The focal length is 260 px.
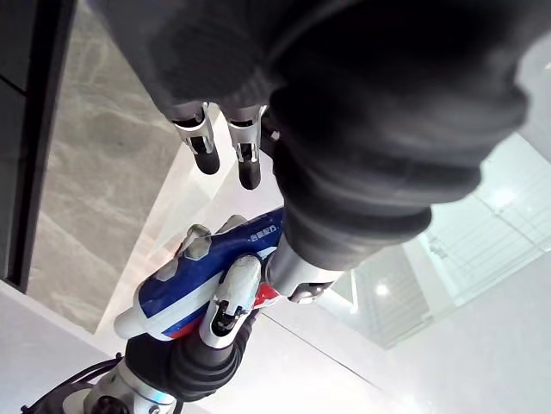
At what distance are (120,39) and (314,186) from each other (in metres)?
0.064

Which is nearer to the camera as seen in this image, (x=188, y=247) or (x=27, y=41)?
(x=188, y=247)

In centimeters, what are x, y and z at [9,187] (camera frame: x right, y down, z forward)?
(-38.0, -4.1, 35.3)

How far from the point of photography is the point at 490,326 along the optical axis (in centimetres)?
77.2

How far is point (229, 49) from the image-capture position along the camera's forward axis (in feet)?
0.207

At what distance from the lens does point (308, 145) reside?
6.0cm

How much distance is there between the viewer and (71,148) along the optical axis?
30.9cm

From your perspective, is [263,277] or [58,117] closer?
[263,277]

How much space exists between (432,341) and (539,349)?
304mm

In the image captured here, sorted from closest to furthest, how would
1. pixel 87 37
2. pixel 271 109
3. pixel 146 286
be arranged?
1. pixel 271 109
2. pixel 146 286
3. pixel 87 37

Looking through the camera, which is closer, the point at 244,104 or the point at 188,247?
the point at 244,104

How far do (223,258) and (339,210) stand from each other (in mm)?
79

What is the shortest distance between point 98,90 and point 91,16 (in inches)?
2.55

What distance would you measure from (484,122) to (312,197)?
0.036 metres

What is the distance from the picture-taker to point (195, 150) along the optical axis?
5.82 inches

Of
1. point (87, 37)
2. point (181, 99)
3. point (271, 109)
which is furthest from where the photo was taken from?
point (87, 37)

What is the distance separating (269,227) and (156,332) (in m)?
0.072

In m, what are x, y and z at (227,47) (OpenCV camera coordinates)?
(-0.014, -0.041, 0.062)

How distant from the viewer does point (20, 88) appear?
0.282 meters

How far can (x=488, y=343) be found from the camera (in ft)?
2.548

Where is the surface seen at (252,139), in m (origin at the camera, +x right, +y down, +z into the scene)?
(-0.017, -0.043, 0.144)

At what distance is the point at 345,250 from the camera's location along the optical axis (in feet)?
0.219

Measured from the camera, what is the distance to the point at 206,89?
8.0cm
